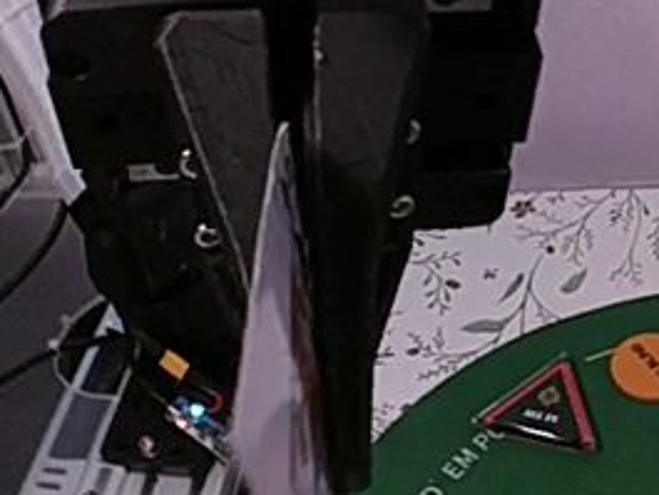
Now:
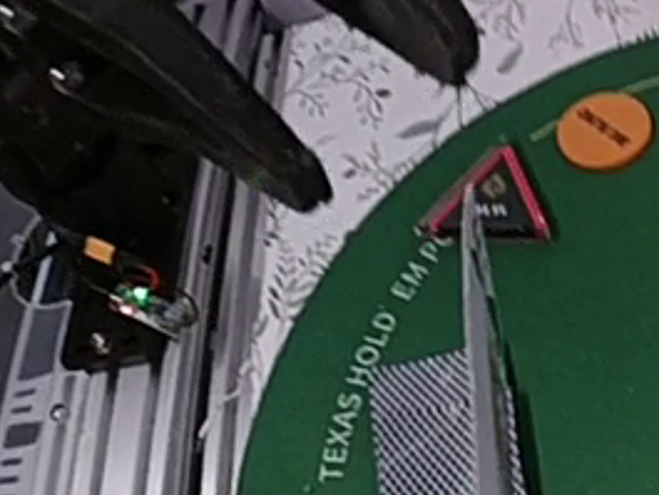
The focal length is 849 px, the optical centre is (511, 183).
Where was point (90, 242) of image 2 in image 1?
[167, 355]
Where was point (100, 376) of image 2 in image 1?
[138, 477]
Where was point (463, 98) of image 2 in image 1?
[527, 307]
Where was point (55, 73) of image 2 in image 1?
moved
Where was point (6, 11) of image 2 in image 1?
moved
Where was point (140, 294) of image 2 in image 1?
[196, 412]
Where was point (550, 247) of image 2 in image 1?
[593, 460]
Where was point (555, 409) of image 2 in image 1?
out of view
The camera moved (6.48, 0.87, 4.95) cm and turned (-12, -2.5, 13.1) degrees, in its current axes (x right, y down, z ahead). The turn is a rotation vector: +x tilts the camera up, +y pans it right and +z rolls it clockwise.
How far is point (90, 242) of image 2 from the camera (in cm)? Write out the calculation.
Match in image 1: (167, 355)
Lens distortion: too large to triangulate
Estimated depth ≈ 42.9 cm
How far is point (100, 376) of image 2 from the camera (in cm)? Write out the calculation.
Match in image 1: (138, 477)
Lens distortion: too large to triangulate
Estimated depth ≈ 41.8 cm
